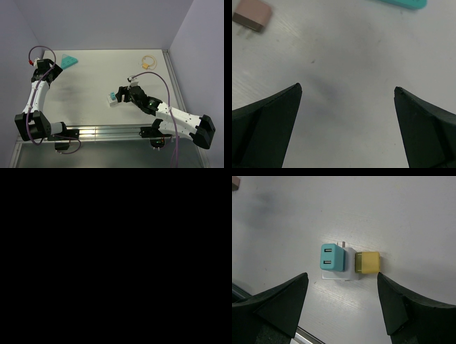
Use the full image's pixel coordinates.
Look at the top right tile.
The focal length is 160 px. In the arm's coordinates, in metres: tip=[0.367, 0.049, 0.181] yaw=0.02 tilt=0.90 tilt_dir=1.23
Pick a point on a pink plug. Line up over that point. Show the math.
Pink plug: at (251, 14)
Where the gripper would land: (315, 74)
Error right in the image: about -0.098 m
Error up in the image: about 0.094 m
Image right, in the arm's axes = (cos(yaw), sin(yaw)) = (cos(0.02), sin(0.02)) = (1.000, 0.020)
Image up, in the arm's axes = (-sin(yaw), cos(yaw)) = (-0.020, 1.000)
Move = error right * image right + error up * image up = -0.098 * (1.000, 0.020) + 0.094 * (-0.020, 1.000) = (-0.100, 0.092) m
Target = tip + move = (0.367, 0.049) + (-0.100, 0.092) = (0.267, 0.141) m
Length of the move = sqrt((-0.100)^2 + 0.092^2) = 0.136 m
Lined up already (within 0.02 m)? 0.136 >= 0.02, so no
